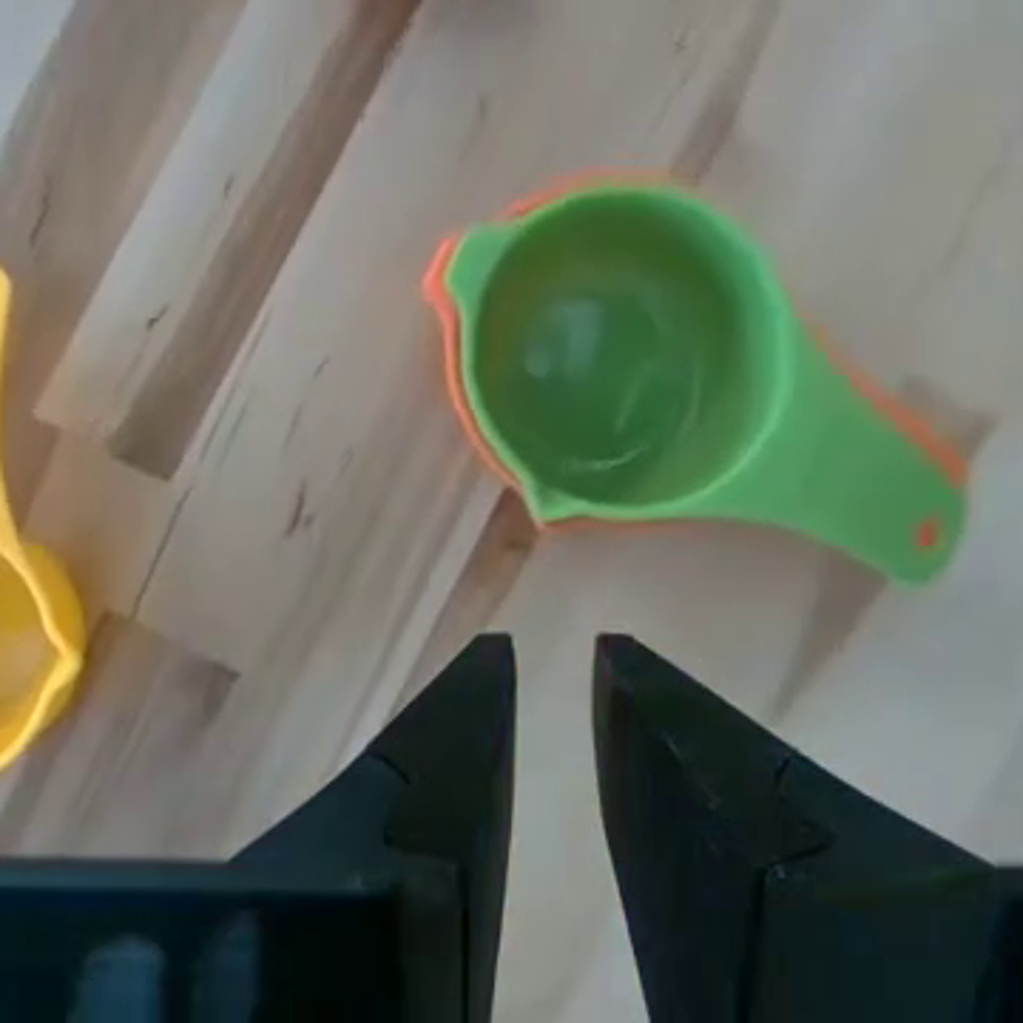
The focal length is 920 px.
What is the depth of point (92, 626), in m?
0.268
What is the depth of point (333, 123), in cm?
27.1
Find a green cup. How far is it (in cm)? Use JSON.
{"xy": [660, 407], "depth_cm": 26.6}
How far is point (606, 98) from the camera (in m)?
0.276
